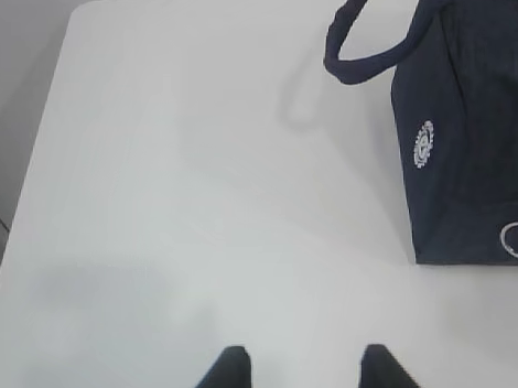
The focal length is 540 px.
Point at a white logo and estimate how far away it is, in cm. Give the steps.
Position in the image: (423, 140)
Edge pixels: (420, 168), (427, 120)
Size in pixels = √((427 - 420)² + (168 - 120)²) = 49 px
Real size ≈ 3.4 cm
Distance = focal length × real size / size in pixels = 540 × 3.4 / 49 = 37.5 cm
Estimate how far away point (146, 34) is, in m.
0.643
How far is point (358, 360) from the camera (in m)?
0.365
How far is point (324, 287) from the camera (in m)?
0.404
